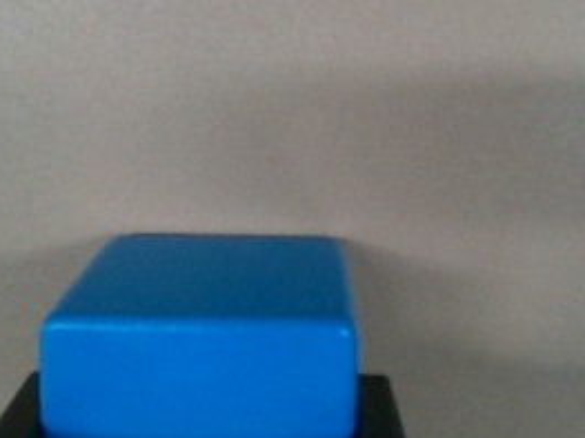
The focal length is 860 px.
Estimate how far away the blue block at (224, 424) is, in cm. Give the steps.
True span ≈ 4.7 cm
Endpoints: (43, 424), (352, 424)
Span in pixels = 352 - 43 = 309 px
Depth = focal length × true span / span in pixels = 860 × 4.7 / 309 = 13.1 cm
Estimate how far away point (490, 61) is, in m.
0.171
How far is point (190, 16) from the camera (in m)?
0.174
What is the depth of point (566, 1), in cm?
16.8
